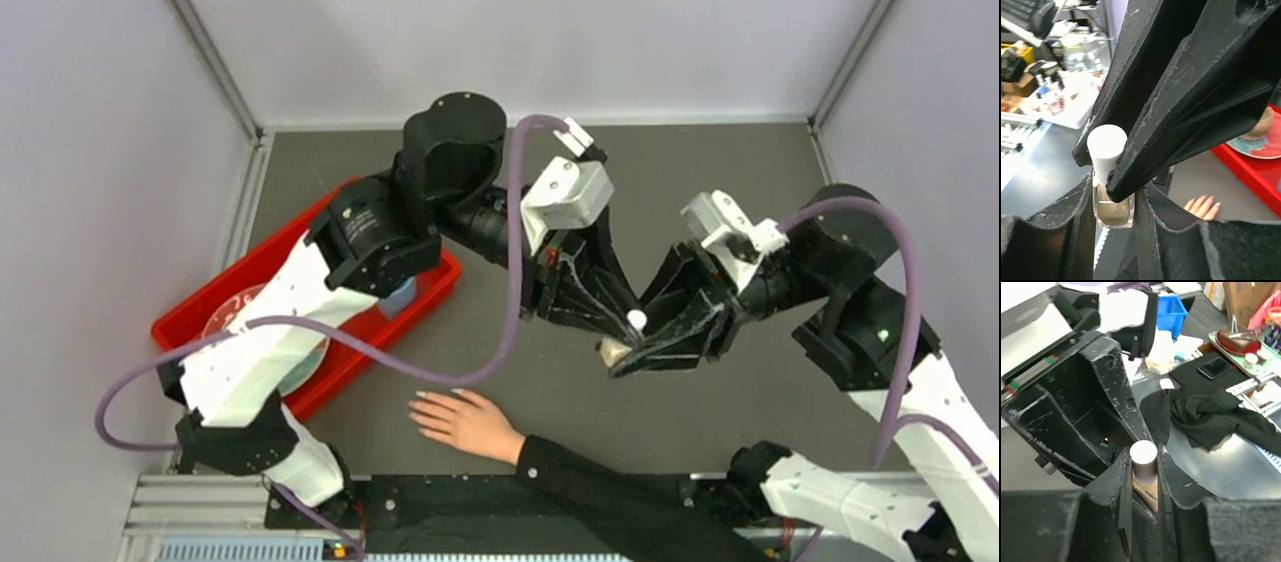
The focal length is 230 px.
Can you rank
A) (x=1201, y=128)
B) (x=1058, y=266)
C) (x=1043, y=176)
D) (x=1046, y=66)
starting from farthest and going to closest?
1. (x=1046, y=66)
2. (x=1043, y=176)
3. (x=1201, y=128)
4. (x=1058, y=266)

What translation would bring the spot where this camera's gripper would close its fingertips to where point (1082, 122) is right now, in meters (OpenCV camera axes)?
(-0.193, -0.084, 0.650)

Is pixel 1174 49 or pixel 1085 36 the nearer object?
pixel 1174 49

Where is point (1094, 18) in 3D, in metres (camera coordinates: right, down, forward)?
(-0.157, -0.406, 0.750)

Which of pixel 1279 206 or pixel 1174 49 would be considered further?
pixel 1279 206

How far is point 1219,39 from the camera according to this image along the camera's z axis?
6.5 cm

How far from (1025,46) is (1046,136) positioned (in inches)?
91.86

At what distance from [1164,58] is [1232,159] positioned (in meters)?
0.568

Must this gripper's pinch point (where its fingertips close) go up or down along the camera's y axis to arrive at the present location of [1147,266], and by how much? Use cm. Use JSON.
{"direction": "down", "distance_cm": 2.1}

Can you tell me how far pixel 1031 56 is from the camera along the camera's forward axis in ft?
8.476

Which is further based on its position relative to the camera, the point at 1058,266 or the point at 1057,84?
the point at 1057,84

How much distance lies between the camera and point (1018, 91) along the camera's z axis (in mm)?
2197

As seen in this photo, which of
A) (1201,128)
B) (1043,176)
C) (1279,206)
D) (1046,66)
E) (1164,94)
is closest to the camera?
(1164,94)

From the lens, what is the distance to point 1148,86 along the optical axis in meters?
0.095

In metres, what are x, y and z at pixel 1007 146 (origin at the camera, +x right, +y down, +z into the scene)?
(-0.447, 0.022, 0.730)

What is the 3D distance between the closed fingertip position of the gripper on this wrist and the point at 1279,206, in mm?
522

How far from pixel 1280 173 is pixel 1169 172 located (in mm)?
294

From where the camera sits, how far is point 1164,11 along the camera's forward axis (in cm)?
7.7

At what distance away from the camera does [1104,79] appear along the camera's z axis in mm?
912

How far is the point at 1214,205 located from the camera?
58.0 cm

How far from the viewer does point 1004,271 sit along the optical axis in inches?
1.17

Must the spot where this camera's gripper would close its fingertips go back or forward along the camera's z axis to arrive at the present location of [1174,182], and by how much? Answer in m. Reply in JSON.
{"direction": "forward", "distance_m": 0.492}

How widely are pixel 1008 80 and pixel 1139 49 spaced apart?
2465 mm

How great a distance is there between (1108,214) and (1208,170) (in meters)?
0.591

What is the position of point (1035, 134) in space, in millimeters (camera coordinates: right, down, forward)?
(-378, -18, 791)

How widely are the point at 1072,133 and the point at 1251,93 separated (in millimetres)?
747

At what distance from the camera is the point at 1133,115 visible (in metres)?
0.100
